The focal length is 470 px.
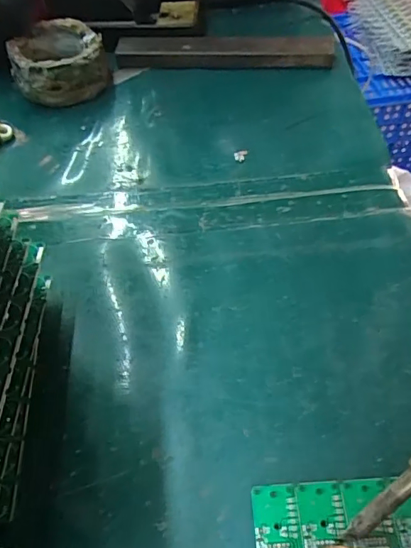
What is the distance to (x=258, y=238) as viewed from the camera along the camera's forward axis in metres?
0.34

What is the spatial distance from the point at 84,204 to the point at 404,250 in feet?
0.77

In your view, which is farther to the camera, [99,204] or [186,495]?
[99,204]

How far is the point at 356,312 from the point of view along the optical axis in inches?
11.59

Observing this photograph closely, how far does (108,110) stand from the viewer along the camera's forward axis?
0.43 m

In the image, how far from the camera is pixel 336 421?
253mm

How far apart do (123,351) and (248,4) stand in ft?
1.38

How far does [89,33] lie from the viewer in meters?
0.44

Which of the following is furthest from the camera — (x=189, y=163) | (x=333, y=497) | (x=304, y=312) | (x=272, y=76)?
(x=272, y=76)

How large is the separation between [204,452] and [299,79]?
35.5 cm

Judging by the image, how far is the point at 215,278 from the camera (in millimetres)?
315

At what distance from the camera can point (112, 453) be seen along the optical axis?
24.9 cm

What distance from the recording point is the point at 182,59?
1.517 feet

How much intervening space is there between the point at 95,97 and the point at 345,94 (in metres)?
0.22

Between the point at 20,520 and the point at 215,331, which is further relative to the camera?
the point at 215,331

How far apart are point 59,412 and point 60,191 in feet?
0.60

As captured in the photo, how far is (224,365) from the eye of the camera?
0.28 meters

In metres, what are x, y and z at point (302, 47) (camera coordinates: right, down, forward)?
(0.090, -0.211, 0.453)

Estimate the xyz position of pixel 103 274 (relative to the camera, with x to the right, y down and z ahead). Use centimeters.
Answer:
(-6.9, 0.1, 32.0)

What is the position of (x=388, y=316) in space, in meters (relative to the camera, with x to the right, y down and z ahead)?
(0.113, 0.026, 0.291)

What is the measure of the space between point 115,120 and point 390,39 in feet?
2.58

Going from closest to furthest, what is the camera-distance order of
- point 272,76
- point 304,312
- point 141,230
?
1. point 304,312
2. point 141,230
3. point 272,76

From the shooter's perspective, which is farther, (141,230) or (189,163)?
(189,163)
